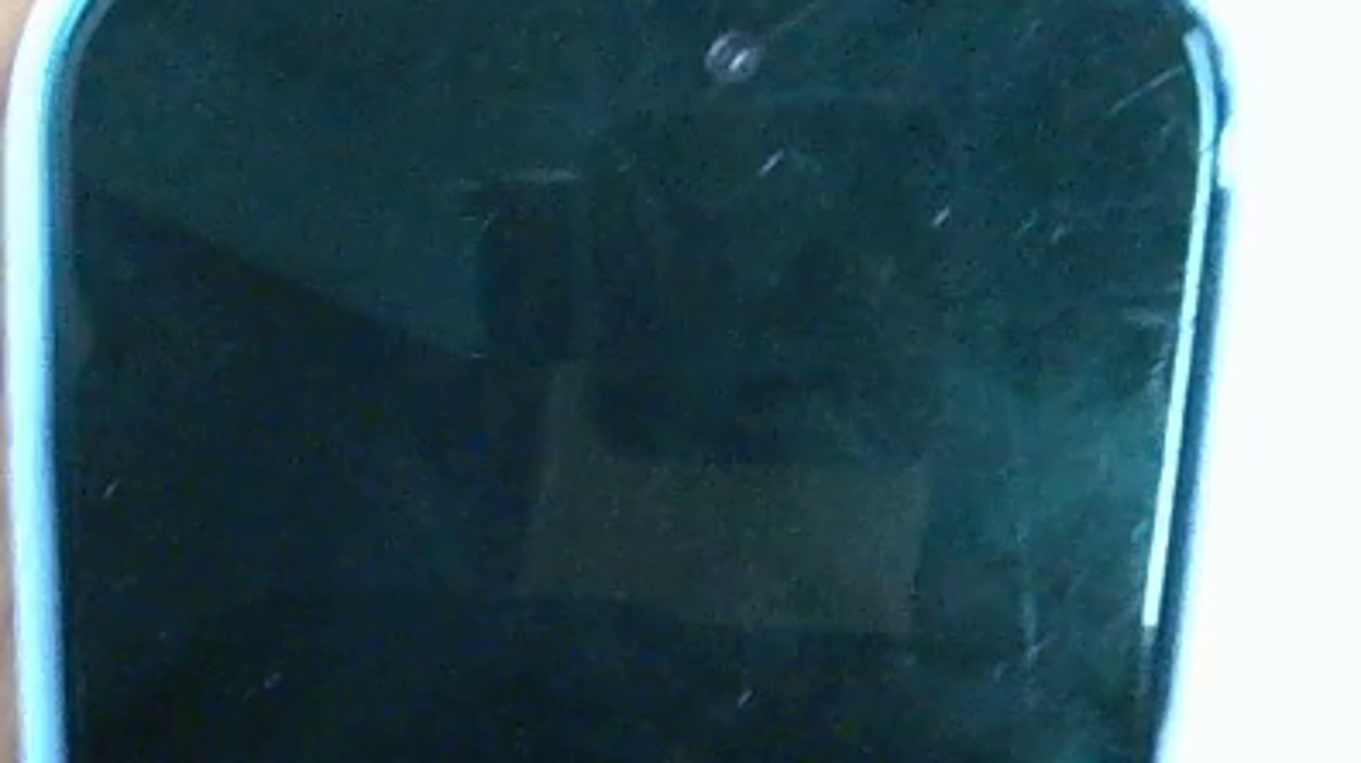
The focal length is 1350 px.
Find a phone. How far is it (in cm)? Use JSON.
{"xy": [613, 317], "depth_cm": 8.9}
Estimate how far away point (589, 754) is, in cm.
9.3
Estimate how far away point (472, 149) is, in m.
0.09
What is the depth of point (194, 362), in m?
0.09
